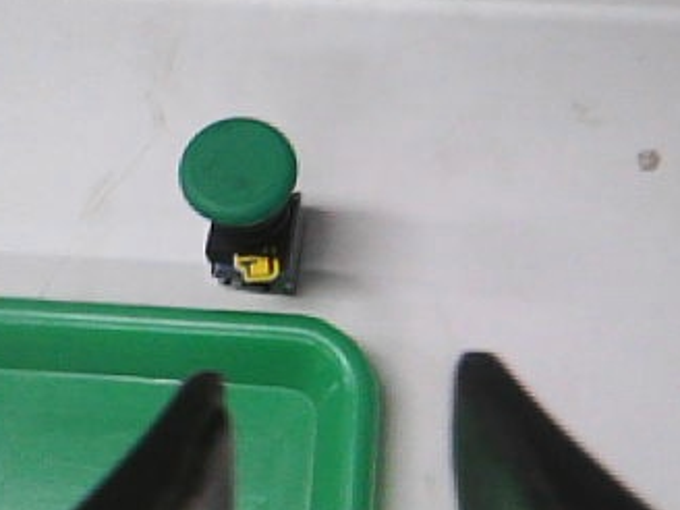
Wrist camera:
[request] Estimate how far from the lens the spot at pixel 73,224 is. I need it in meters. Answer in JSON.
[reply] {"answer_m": 0.401}
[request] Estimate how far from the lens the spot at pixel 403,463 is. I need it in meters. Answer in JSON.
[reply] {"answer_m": 0.364}
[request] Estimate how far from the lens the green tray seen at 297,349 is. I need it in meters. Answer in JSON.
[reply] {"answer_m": 0.358}
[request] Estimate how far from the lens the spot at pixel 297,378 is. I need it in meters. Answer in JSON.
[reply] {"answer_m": 0.368}
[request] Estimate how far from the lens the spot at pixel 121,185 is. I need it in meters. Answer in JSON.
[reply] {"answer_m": 0.409}
